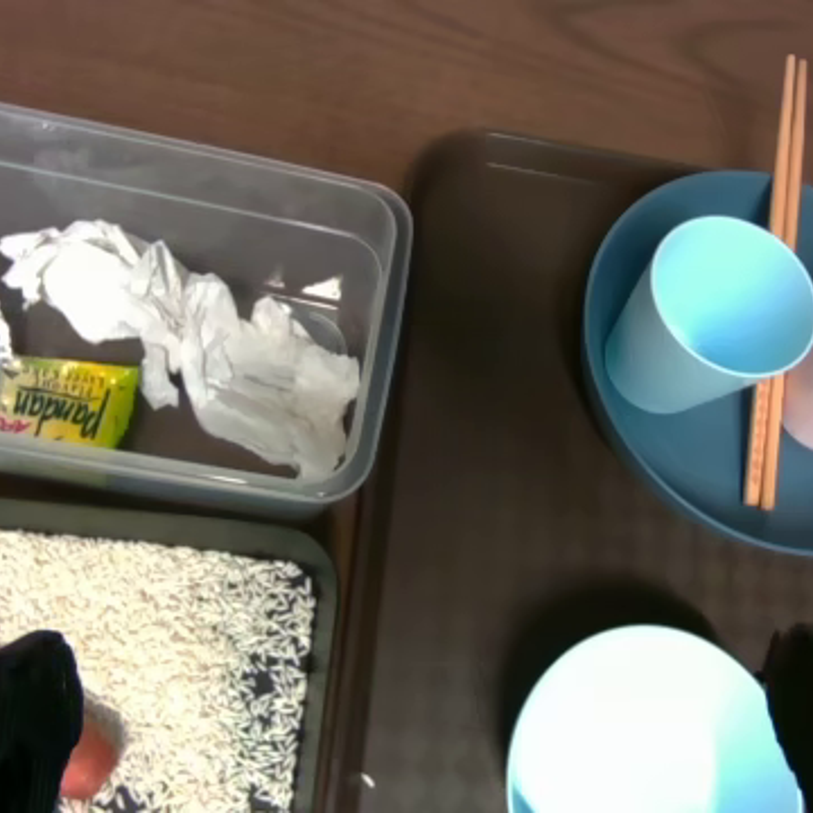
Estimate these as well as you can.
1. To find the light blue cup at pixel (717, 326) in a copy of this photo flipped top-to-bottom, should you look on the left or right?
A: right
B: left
A
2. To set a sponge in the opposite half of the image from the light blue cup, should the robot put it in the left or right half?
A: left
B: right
A
